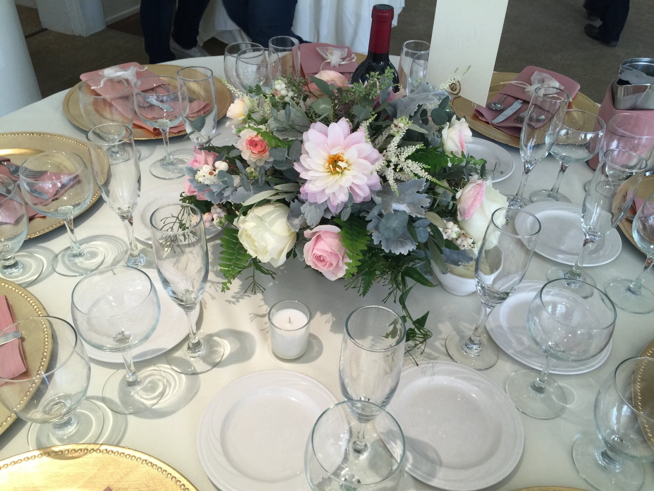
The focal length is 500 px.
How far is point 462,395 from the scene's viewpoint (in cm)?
77

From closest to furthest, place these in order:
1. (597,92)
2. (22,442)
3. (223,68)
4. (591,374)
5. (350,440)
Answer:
1. (350,440)
2. (22,442)
3. (591,374)
4. (223,68)
5. (597,92)

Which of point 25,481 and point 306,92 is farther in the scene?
point 306,92

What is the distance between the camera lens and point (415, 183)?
2.47ft

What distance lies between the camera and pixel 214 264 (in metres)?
0.98

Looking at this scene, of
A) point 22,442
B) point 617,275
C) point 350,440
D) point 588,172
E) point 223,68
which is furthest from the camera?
point 223,68

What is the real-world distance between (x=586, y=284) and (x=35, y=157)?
3.46 feet

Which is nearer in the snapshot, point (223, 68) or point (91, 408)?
point (91, 408)

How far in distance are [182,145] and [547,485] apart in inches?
42.7

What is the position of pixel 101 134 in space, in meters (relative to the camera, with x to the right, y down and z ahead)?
(-0.46, -0.23, 1.04)

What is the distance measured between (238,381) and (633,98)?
108 cm

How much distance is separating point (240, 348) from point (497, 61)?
3610mm

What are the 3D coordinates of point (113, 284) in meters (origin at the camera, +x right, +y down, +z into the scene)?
(-0.34, 0.06, 0.80)

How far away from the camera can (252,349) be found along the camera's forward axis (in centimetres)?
83

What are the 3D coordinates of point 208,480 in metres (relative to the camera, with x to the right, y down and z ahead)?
(-0.15, 0.31, 0.66)

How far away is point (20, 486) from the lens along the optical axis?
25.0 inches

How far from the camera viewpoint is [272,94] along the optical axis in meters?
0.85

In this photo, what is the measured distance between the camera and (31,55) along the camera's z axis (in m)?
3.54

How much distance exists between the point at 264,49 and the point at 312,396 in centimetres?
89

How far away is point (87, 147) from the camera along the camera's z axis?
1.17 meters

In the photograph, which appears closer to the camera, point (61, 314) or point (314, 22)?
point (61, 314)

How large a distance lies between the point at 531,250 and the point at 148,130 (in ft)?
3.32

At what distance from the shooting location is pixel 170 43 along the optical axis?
3328 mm
